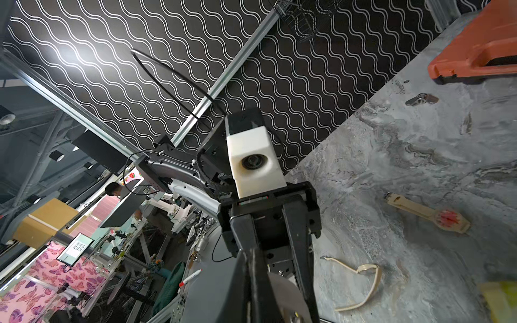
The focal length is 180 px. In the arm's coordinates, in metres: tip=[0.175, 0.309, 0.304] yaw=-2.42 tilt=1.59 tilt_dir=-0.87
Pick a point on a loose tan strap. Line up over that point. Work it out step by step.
Loose tan strap: pixel (375, 282)
Where the gripper would land: (313, 307)
Offset right in the picture ≈ 0.001 m
Offset up in the picture ≈ 0.114 m
Picture right, in the arm's axes = (cos(yaw), sin(yaw)) = (cos(-2.42), sin(-2.42)) = (-0.751, -0.661)
Picture up, in the arm's axes = (-sin(yaw), cos(yaw)) = (0.661, -0.751)
Move = offset right × picture right + offset up × picture up = 0.001 × (-0.751, -0.661) + 0.114 × (0.661, -0.751) = (0.075, -0.086) m
Target = tip + move = (0.175, 0.309) + (0.075, -0.086) = (0.250, 0.223) m
Distance to move = √(0.075² + (-0.086)²) = 0.114 m
Lined up already (within 0.02 m)? 0.114 ≥ 0.02, so no
